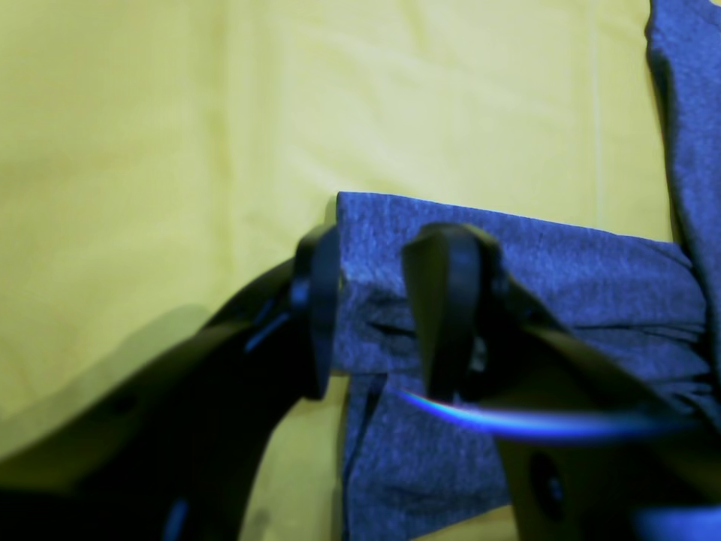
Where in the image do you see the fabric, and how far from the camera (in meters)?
(544, 256), 0.247 meters

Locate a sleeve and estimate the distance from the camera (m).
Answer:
[695, 151], 0.304 m

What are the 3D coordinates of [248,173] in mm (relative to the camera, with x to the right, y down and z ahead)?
(-52, -46, 199)

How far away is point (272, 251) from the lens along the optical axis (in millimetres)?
200

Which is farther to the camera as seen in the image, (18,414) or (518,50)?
(518,50)

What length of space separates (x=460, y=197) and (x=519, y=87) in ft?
0.29

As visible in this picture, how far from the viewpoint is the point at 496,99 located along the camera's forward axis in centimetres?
24.7

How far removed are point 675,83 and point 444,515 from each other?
0.35m

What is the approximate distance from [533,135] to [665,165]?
0.13 metres

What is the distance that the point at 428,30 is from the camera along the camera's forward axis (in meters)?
0.23

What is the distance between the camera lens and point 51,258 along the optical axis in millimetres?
173

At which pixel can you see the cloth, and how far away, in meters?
(132, 113), 0.186 meters

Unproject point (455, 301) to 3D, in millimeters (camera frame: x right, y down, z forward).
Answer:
(20, 7, 84)

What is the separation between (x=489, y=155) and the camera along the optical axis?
0.797ft

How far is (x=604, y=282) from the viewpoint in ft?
0.85

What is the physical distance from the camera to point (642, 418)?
0.185 feet

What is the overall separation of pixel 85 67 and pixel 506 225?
0.719 ft

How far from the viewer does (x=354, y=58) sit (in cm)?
21.9

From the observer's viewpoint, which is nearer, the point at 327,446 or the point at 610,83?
the point at 327,446
